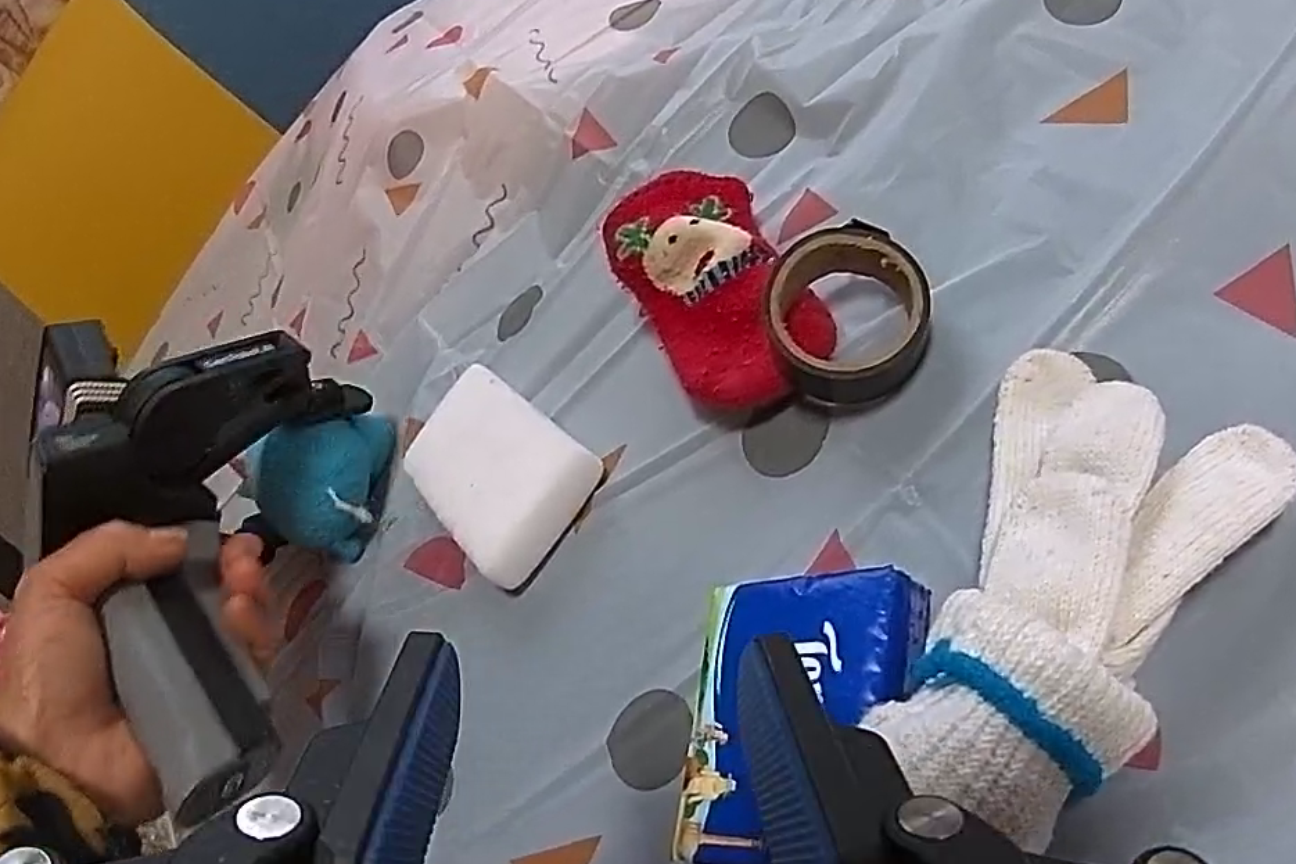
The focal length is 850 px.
Q: Is `depth(the blue tissue pack) - depth(the white sponge block at <488, 462>)` negative or positive?
A: negative
Q: To move the blue tissue pack onto the spot of the white sponge block at <488, 462> by the shortest path, which way does it go in the image, left or right?
A: left
Q: Seen through the back of a slide of this image, which side holds the blue plush toy, right or left?
A: right
Q: If I drag the blue plush toy straight away from the blue tissue pack, which way does it move in the image, right or left?
A: left
